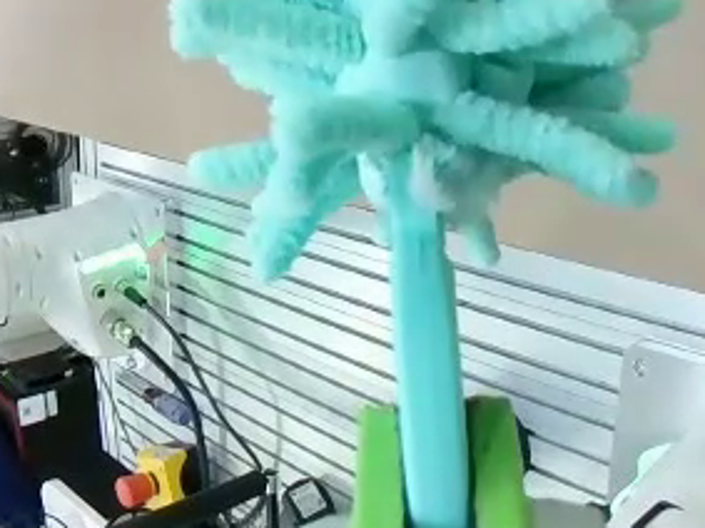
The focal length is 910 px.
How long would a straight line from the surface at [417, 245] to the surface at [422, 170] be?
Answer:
Straight-line distance, the surface at [417, 245] to the surface at [422, 170]: 0.011 metres.
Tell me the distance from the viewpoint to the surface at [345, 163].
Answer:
From where the picture was taken, the surface at [345, 163] is about 0.118 metres away.
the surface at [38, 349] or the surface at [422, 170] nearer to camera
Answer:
Of the surface at [38, 349] and the surface at [422, 170], the camera is closer to the surface at [422, 170].
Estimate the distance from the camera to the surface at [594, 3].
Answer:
The photo places the surface at [594, 3] at a depth of 0.106 metres.
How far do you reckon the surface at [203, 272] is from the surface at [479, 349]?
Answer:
From the surface at [203, 272] to the surface at [479, 349] it is 0.381 metres.
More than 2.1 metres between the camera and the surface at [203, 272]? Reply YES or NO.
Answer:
NO
